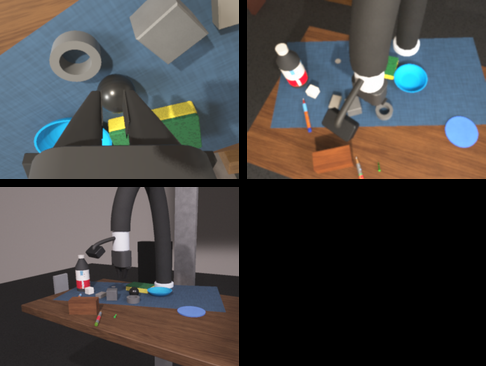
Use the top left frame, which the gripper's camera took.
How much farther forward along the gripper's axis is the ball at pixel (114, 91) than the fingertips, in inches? 2.3 inches.
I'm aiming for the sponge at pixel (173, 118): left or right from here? Right.
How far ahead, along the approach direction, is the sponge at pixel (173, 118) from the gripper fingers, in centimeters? 7.4 centimeters.
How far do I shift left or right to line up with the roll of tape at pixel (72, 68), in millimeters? Left by 35 millimeters.
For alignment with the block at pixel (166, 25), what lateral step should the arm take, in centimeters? Right by 4.5 centimeters.
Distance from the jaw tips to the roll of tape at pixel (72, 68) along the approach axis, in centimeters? 8.4 centimeters.
